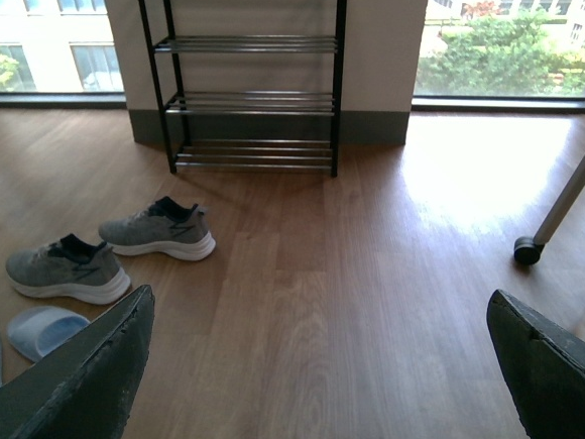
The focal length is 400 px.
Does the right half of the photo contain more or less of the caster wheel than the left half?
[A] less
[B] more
[B] more
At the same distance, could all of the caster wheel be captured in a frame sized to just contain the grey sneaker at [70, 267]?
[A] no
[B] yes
[B] yes
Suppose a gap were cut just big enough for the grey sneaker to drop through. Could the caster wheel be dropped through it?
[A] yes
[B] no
[A] yes
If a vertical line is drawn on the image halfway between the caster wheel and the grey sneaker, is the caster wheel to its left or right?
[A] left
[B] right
[B] right
